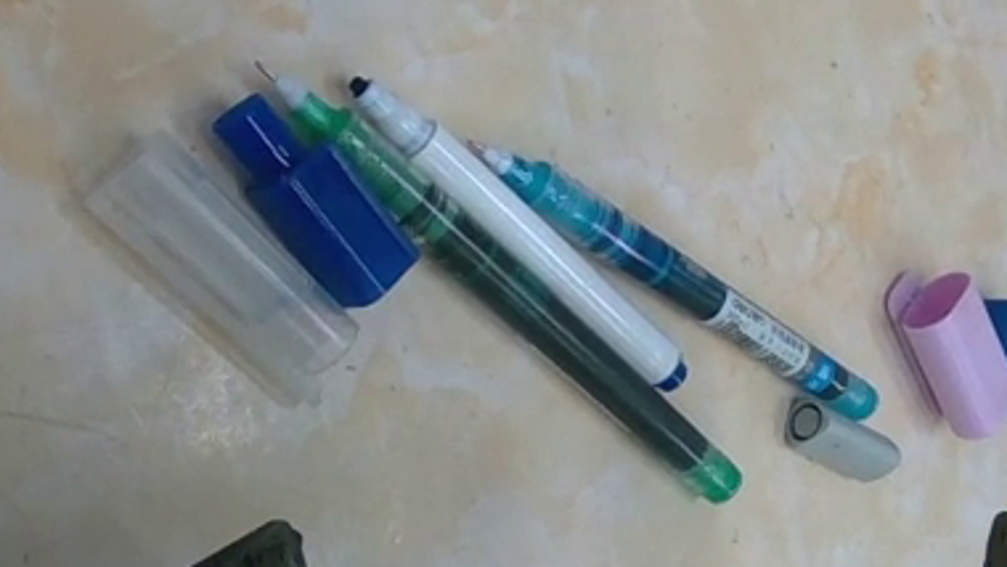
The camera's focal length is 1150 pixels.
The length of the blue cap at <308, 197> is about 1.3 in.
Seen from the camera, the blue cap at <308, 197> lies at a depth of 6.5 in.
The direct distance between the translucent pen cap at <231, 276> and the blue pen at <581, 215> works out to 2.6 in.
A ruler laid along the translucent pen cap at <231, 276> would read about 1.6 in.
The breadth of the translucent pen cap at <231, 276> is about 0.6 in.
